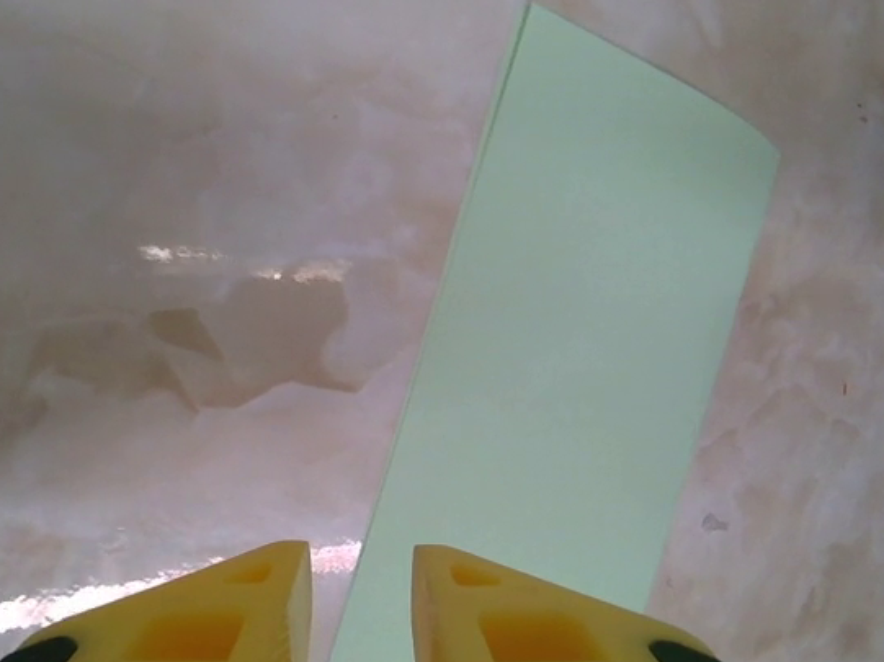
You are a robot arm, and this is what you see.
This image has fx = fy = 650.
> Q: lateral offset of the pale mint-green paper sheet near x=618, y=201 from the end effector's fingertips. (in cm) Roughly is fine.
Right by 6 cm.
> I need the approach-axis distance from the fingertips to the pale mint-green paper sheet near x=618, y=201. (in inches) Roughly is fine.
4 in.
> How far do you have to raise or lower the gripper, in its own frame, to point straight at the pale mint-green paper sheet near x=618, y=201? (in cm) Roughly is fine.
Up by 3 cm.
